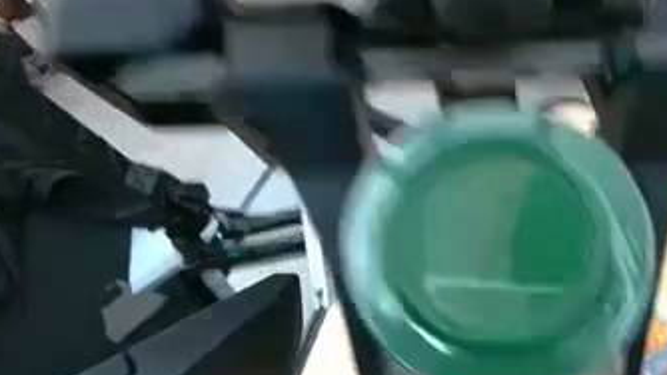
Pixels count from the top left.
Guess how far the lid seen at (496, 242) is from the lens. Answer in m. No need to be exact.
0.09
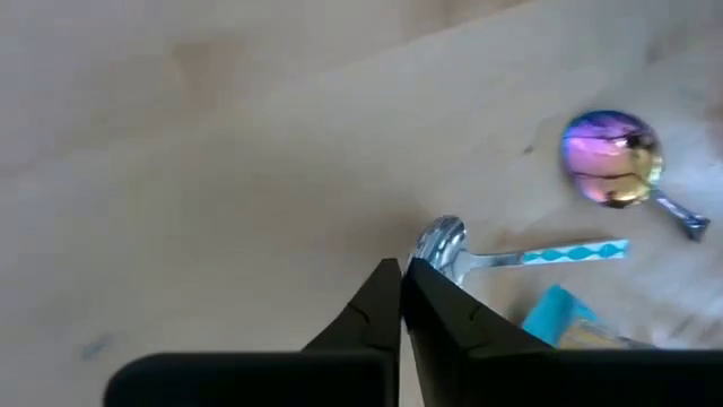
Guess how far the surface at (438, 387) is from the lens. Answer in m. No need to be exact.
0.07
